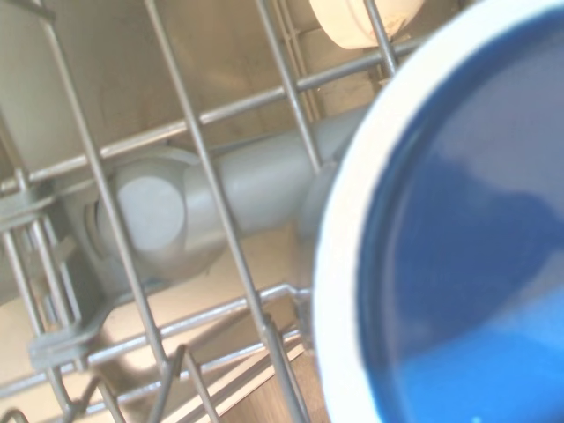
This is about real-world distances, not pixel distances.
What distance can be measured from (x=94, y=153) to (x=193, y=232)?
0.039 m

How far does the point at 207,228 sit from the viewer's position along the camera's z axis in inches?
6.72

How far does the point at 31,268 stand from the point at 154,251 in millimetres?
39

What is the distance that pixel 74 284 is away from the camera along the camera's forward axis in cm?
17.0

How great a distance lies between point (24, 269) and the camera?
165 millimetres

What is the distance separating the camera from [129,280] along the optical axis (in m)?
0.180

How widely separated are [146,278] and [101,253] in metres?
0.017

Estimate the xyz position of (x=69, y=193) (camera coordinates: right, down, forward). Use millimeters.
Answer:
(-71, -7, 173)

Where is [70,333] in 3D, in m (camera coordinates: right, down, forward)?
(-0.068, 0.037, 0.165)

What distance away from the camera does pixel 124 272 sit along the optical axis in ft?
0.590

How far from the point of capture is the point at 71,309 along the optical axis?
16.8cm

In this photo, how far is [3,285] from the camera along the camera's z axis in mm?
176

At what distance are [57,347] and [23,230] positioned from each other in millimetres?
38

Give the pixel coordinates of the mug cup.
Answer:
(467, 239)

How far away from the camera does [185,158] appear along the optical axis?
175 millimetres
